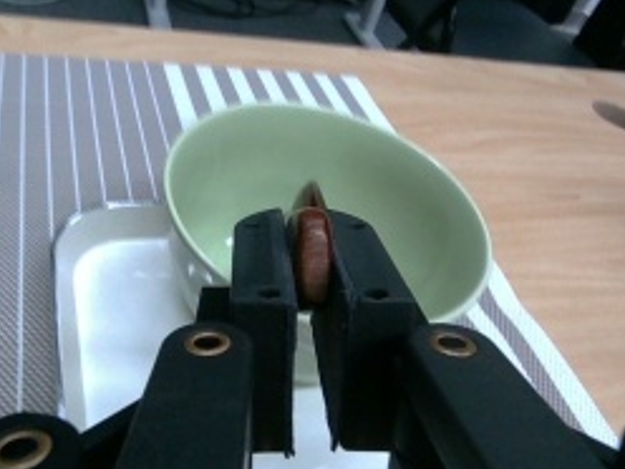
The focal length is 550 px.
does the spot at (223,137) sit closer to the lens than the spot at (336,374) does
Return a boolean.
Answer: false
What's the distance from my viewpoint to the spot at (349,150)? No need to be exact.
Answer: The depth is 25 centimeters.
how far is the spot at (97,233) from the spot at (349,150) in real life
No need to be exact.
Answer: Just about 12 centimeters.
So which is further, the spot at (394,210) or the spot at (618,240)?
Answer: The spot at (618,240) is more distant.
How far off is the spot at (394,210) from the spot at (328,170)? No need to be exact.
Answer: It comes to 3 centimeters.
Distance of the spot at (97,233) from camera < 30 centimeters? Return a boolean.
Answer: true
